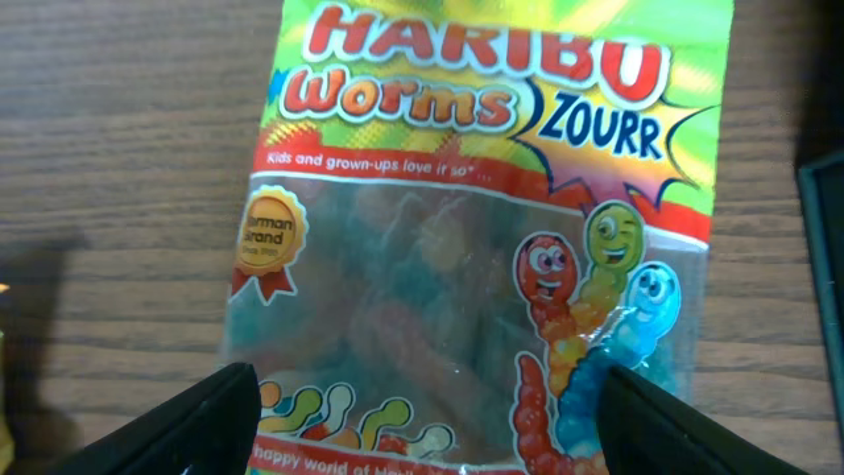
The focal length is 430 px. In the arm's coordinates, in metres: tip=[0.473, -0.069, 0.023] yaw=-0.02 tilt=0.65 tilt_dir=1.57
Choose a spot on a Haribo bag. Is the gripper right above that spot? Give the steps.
Haribo bag: at (472, 238)
Going straight down, the gripper lands at: (422, 383)
Gap right in the picture ≈ 0.013 m
Gap up in the picture ≈ 0.036 m
Picture right, in the arm's axes = (cos(yaw), sin(yaw)) = (cos(-0.02), sin(-0.02)) = (1.000, -0.020)
Picture up, in the arm's axes = (-sin(yaw), cos(yaw)) = (0.020, 1.000)
Move = gap right × picture right + gap up × picture up = 0.013 × (1.000, -0.020) + 0.036 × (0.020, 1.000) = (0.014, 0.036) m
New position = tip + move = (0.473, -0.069) + (0.014, 0.036) = (0.487, -0.033) m
Length of the move = √(0.014² + 0.036²) = 0.039 m
Lined up (within 0.02 m)? 0.039 ≥ 0.02, so no
